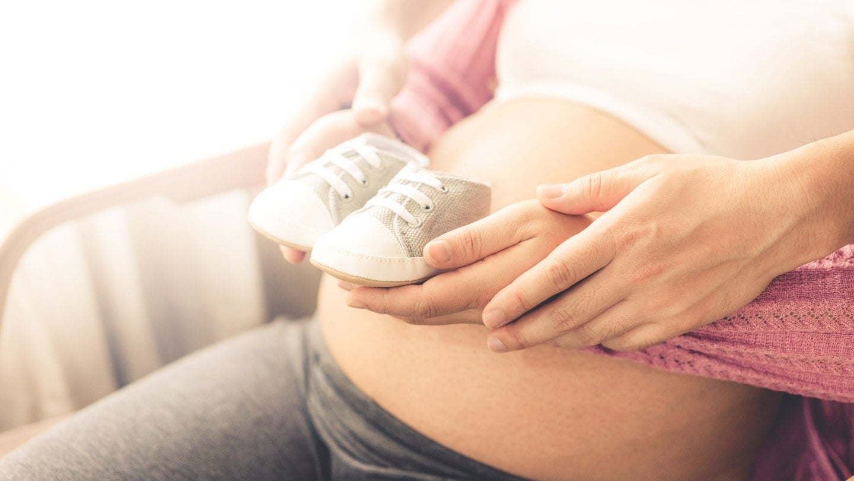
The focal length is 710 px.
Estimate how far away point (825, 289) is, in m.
0.351
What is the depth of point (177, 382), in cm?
50.7
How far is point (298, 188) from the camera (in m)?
0.381
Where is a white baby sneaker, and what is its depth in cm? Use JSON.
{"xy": [329, 189], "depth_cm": 38.9}
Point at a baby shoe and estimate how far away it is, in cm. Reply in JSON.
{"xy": [400, 228], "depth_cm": 35.0}
